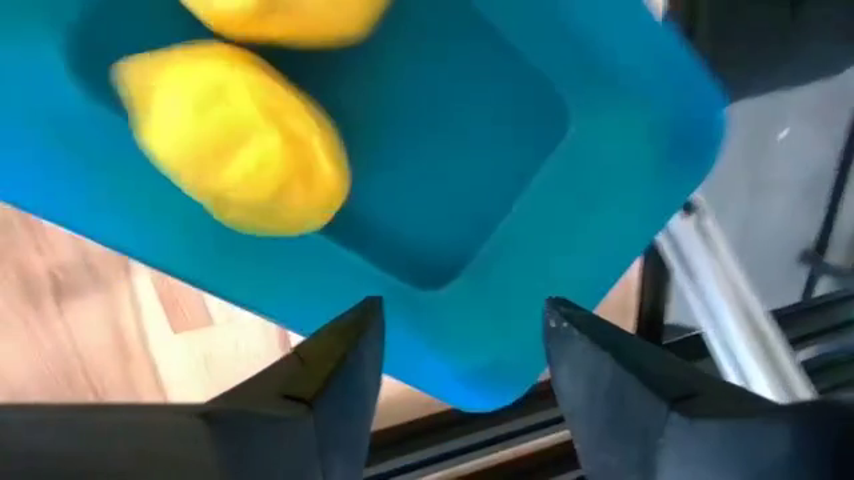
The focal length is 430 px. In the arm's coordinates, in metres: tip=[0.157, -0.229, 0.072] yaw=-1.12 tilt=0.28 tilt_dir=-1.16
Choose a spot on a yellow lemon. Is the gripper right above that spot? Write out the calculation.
Yellow lemon: pixel (232, 132)
Going straight down, the gripper lands at: (400, 221)
Gap right in the image ≈ -0.054 m
Gap up in the image ≈ 0.044 m
Image right, in the arm's axes = (cos(yaw), sin(yaw)) = (cos(-1.12), sin(-1.12)) = (0.436, -0.900)
Image up, in the arm's axes = (-sin(yaw), cos(yaw)) = (0.900, 0.436)
Move = gap right * image right + gap up * image up = -0.054 * (0.436, -0.900) + 0.044 * (0.900, 0.436) = (0.016, 0.068) m
New position = tip + move = (0.157, -0.229) + (0.016, 0.068) = (0.173, -0.161) m
Distance to move = sqrt(0.016^2 + 0.068^2) = 0.070 m
Lined up (within 0.02 m)? 0.070 >= 0.02, so no
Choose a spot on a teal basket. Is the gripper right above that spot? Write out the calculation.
Teal basket: pixel (526, 112)
Going straight down, the gripper lands at: (400, 221)
Gap right in the image ≈ 0.057 m
Gap up in the image ≈ 0.044 m
Image right, in the arm's axes = (cos(yaw), sin(yaw)) = (cos(-1.12), sin(-1.12)) = (0.436, -0.900)
Image up, in the arm's axes = (-sin(yaw), cos(yaw)) = (0.900, 0.436)
Move = gap right * image right + gap up * image up = 0.057 * (0.436, -0.900) + 0.044 * (0.900, 0.436) = (0.064, -0.032) m
New position = tip + move = (0.157, -0.229) + (0.064, -0.032) = (0.221, -0.261) m
Distance to move = sqrt(0.064^2 + (-0.032)^2) = 0.072 m
Lined up (within 0.02 m)? 0.072 >= 0.02, so no
